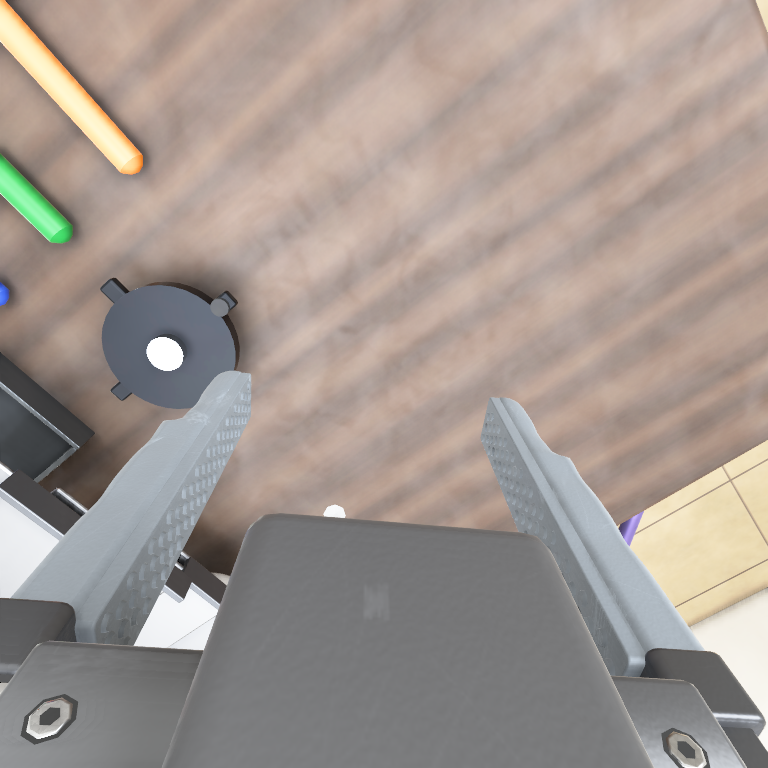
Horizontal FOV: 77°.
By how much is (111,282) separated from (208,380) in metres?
0.088

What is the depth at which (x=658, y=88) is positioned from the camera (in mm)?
312

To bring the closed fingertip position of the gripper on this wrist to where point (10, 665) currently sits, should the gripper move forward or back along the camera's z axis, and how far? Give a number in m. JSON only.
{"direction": "back", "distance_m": 0.108}

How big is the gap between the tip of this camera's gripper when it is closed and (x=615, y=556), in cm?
9.2

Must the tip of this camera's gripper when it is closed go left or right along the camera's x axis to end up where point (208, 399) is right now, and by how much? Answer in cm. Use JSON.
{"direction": "left", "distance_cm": 4.6}

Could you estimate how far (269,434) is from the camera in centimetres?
40.1

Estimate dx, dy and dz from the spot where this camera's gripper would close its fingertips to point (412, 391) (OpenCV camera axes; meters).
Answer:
(0.028, -0.002, 0.221)

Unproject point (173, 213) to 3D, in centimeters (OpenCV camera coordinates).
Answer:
(-14.4, -11.7, 33.2)

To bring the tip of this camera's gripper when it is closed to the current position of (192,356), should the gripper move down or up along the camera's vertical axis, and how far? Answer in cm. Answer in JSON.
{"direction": "up", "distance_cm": 2.7}

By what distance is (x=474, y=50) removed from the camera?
30.0 cm

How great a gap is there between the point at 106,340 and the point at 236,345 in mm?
86

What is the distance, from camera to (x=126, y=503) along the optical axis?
0.310 ft

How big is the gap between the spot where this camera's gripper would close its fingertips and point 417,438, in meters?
0.244

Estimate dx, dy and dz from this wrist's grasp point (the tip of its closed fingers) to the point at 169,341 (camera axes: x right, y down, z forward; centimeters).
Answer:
(-13.8, -3.6, 15.5)

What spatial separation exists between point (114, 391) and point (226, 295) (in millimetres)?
112

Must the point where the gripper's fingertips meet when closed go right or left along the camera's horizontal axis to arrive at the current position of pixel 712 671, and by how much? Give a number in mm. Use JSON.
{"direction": "right", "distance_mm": 55}

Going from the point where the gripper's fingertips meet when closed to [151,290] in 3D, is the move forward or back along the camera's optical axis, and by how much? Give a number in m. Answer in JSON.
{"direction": "forward", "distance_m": 0.150}

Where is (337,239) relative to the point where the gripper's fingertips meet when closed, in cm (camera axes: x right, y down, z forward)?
(-2.8, -11.0, 17.3)

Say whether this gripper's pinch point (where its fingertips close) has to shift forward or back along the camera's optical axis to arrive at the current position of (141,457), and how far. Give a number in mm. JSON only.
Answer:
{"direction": "back", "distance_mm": 59}

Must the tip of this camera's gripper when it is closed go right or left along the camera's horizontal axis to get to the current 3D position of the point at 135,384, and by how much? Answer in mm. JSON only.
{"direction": "left", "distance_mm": 171}
